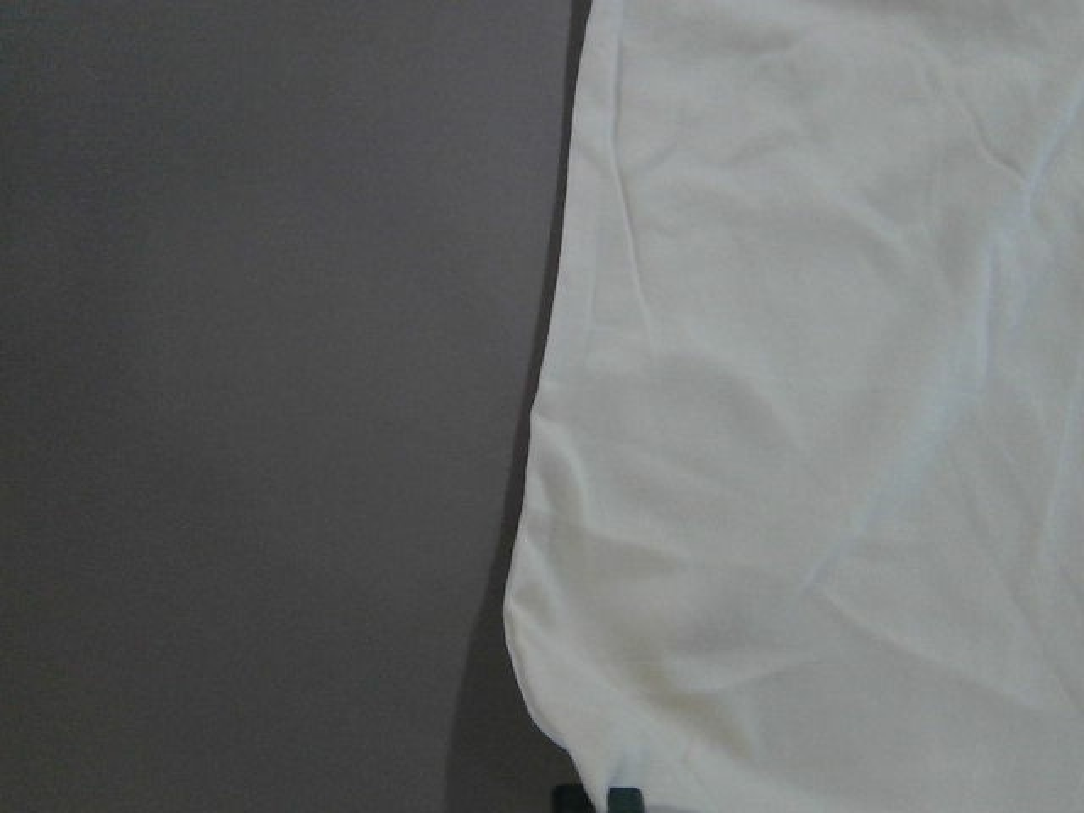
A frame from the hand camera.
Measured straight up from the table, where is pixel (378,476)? Around 0.0 cm
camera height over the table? Around 18.6 cm
